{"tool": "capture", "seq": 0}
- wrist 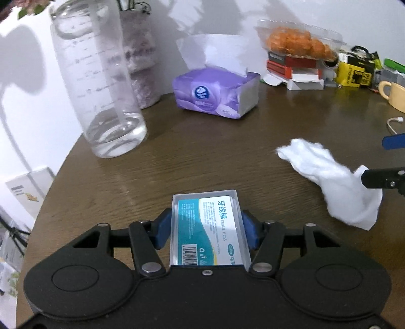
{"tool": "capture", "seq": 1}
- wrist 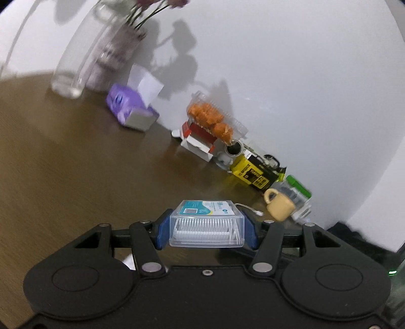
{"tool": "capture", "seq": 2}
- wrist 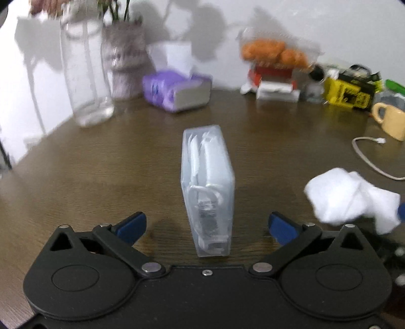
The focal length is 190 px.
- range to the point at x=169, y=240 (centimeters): 15
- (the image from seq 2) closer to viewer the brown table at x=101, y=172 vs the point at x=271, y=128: brown table at x=101, y=172
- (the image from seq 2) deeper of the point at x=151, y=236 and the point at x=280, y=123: point at x=280, y=123
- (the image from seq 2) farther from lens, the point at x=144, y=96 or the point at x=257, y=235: point at x=144, y=96
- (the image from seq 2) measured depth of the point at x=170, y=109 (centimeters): 37
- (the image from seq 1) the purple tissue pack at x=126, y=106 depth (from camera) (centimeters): 42
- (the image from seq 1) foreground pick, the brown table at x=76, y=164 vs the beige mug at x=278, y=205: brown table
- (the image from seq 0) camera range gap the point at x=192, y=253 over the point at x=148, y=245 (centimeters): 4
